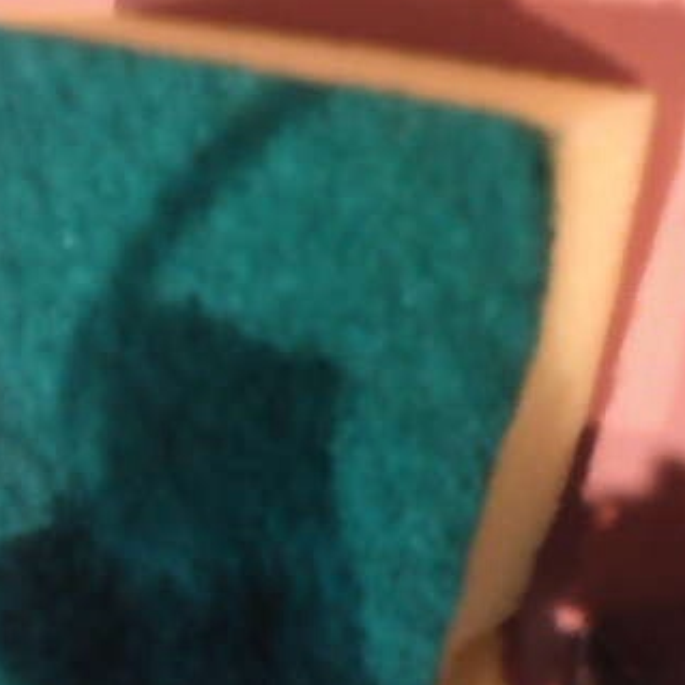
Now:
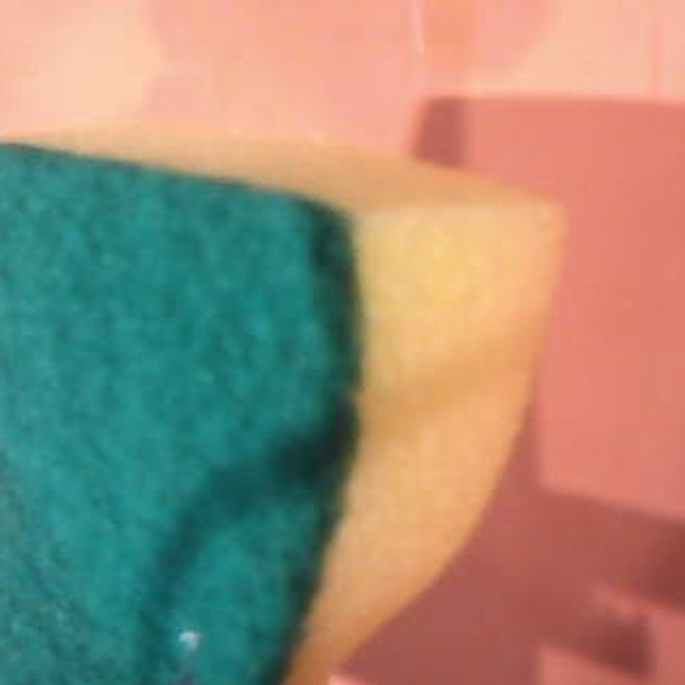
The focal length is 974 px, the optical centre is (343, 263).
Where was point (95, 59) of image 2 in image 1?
out of view
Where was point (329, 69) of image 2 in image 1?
out of view
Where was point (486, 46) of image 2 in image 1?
out of view
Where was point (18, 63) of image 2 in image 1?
out of view
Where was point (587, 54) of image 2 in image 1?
out of view
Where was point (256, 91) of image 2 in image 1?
out of view
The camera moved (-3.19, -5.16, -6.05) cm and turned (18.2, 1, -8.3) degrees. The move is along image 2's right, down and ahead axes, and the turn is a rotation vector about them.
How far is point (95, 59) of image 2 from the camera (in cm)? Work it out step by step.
In image 1: out of view, so can't triangulate
Estimated depth ≈ 26.1 cm
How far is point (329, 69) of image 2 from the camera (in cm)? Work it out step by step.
In image 1: out of view, so can't triangulate
Estimated depth ≈ 22.2 cm
